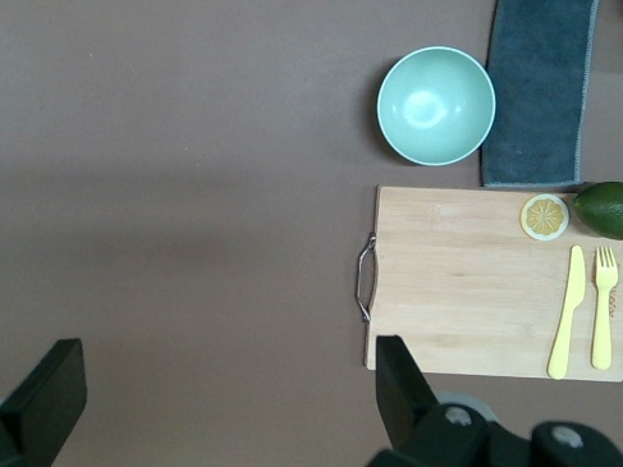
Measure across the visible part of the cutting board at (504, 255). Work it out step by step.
True size ~ 23.4 cm
Opposite edges: (498, 374), (508, 192)
Size in the image = sqrt((508 - 498)**2 + (374 - 192)**2) = 182 px
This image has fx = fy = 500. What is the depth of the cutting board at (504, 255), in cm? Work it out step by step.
Depth = focal length * true size / size in the image = 500 * 23.4 / 182 = 64.3 cm
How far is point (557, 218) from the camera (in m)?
0.603
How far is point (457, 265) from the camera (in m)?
0.612
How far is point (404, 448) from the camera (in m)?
0.092
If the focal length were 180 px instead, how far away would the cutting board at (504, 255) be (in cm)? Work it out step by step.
Depth = focal length * true size / size in the image = 180 * 23.4 / 182 = 23.1 cm
